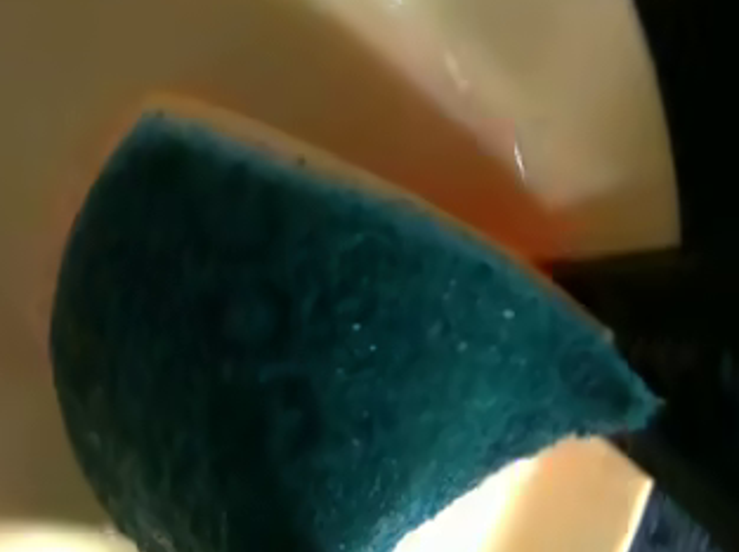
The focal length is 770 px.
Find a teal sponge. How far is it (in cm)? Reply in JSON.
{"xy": [315, 357], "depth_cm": 8.3}
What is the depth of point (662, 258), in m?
0.09
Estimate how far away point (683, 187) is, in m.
0.12
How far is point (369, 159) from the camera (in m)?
0.10
